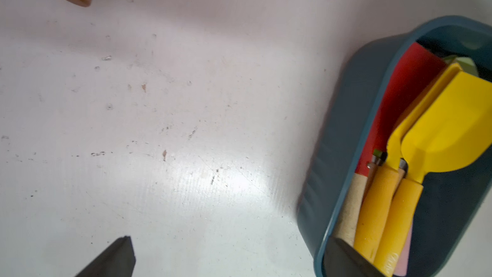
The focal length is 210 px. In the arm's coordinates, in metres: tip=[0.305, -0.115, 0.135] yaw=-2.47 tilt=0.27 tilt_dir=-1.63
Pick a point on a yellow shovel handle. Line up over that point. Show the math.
Yellow shovel handle: pixel (377, 201)
Where the gripper would land: (205, 150)
Offset right in the picture ≈ 0.158 m
Offset up in the picture ≈ -0.041 m
Picture right, in the arm's axes = (cos(yaw), sin(yaw)) = (cos(-2.47), sin(-2.47)) = (-0.783, -0.622)
Picture up, in the arm's axes = (-sin(yaw), cos(yaw)) = (0.622, -0.783)
Move = offset right × picture right + offset up × picture up = 0.158 × (-0.783, -0.622) + (-0.041) × (0.622, -0.783) = (-0.149, -0.066) m
Target = tip + move = (0.305, -0.115) + (-0.149, -0.066) = (0.156, -0.181) m
Distance to move = √((-0.149)² + (-0.066)²) = 0.163 m
Lined up before the move (within 0.02 m)? 0.163 ≥ 0.02, so no
